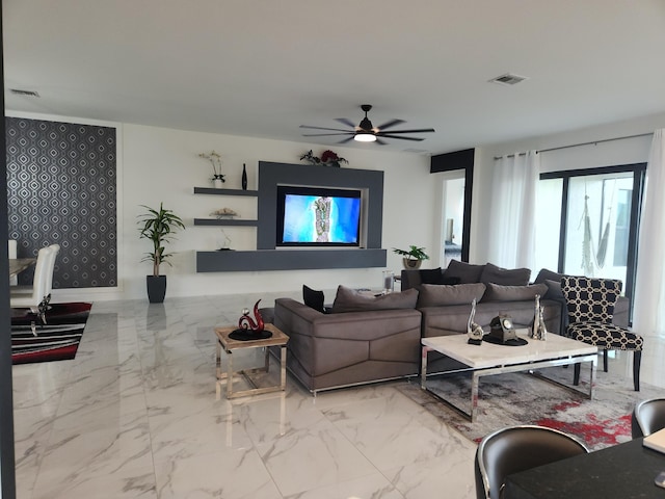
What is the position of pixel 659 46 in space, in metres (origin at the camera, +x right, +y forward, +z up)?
(2.56, 3.47, 1.59)

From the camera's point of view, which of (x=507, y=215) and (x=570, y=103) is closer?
(x=570, y=103)

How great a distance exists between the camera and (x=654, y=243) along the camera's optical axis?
5.50 m

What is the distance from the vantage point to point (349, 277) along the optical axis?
29.0 ft

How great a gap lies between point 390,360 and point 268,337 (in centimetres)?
101

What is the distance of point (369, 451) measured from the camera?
265cm

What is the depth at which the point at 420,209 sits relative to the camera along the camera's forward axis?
9.41 metres

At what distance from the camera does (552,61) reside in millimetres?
3826

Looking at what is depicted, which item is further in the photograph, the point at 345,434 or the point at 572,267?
the point at 572,267

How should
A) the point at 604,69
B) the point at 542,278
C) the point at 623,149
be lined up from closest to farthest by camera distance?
1. the point at 604,69
2. the point at 542,278
3. the point at 623,149

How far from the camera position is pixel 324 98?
201 inches

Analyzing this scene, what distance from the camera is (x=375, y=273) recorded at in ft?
29.8

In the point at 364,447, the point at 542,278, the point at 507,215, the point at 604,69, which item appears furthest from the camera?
the point at 507,215

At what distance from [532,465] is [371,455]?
1.36 m

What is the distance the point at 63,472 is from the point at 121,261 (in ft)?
16.8

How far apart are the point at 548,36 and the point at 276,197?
17.5ft

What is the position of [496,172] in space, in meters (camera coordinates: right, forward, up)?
(2.92, 7.90, 1.38)

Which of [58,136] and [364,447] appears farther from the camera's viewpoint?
[58,136]

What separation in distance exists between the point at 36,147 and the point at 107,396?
4.74 metres

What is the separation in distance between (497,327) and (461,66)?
92.0 inches

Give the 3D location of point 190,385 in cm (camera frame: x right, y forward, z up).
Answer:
(-116, 362, -111)

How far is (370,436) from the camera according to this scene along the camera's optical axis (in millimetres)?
2840

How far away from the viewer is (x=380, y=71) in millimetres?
4168
